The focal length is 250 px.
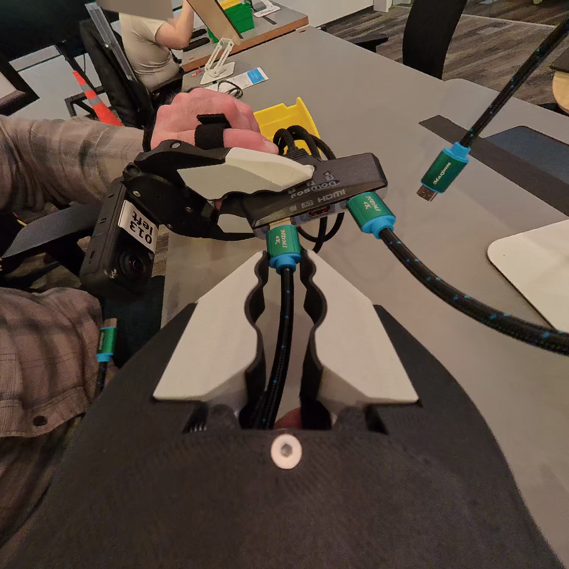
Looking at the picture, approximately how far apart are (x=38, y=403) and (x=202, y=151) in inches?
12.80

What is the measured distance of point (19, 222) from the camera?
1.28 metres

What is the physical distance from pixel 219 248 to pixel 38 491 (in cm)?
36.3

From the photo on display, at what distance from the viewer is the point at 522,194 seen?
1.190ft

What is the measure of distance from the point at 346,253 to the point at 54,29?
151.03 inches

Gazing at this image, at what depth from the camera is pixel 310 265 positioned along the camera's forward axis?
11.9cm

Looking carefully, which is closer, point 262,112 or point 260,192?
point 260,192

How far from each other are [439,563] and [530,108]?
0.73 meters

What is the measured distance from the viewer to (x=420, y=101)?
1.925 ft

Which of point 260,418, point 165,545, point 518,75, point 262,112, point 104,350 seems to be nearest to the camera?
point 165,545

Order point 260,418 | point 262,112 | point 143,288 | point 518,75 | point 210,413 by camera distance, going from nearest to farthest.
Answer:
1. point 210,413
2. point 260,418
3. point 518,75
4. point 143,288
5. point 262,112

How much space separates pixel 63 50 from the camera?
2.47 meters

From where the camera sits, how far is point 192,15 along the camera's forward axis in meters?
1.46

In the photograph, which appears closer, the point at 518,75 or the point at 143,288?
the point at 518,75

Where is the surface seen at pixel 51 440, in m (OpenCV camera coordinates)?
(-0.258, 0.172, 0.285)

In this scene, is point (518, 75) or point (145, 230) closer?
point (518, 75)

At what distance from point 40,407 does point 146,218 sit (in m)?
0.25

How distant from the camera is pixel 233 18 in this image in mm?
1504

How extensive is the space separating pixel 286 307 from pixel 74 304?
0.44 m

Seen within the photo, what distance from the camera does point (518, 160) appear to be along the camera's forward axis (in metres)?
0.40

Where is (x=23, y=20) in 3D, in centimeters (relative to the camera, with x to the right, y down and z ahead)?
(-237.9, -240.6, 223.6)

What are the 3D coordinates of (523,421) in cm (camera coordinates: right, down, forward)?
(20.8, 11.9, 22.3)

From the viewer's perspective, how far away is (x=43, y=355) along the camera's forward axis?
1.010 feet
